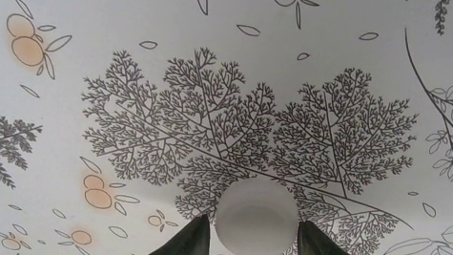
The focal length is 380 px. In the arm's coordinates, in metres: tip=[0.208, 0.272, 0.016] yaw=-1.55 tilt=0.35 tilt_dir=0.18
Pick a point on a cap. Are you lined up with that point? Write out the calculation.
Cap: pixel (256, 219)
Going straight down, the gripper lands at: (253, 226)
Gap right in the picture: about 0.001 m
Gap up in the picture: about 0.008 m
Picture right, in the arm's axes = (cos(yaw), sin(yaw)) = (cos(-1.55), sin(-1.55)) = (0.021, -1.000)
Picture up, in the arm's axes = (-sin(yaw), cos(yaw)) = (1.000, 0.021)
Move = gap right * picture right + gap up * picture up = 0.001 * (0.021, -1.000) + 0.008 * (1.000, 0.021) = (0.008, -0.001) m
Target = tip + move = (0.208, 0.272) + (0.008, -0.001) = (0.216, 0.271) m
Length of the move = sqrt(0.008^2 + (-0.001)^2) = 0.008 m
Lined up (within 0.02 m)? 0.008 < 0.02, so yes
